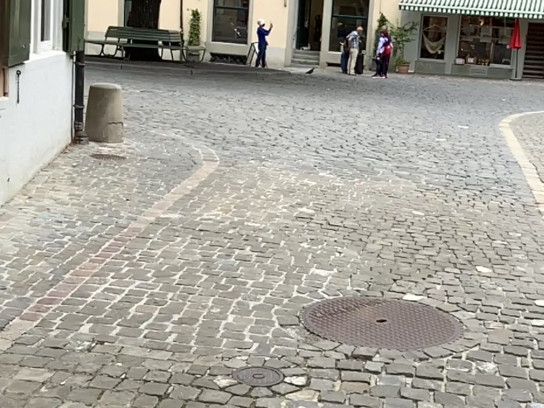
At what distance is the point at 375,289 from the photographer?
477cm

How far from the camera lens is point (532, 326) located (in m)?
4.37

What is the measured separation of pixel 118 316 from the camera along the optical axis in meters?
4.16

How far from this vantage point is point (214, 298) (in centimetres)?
449

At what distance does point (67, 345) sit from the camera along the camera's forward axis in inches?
150
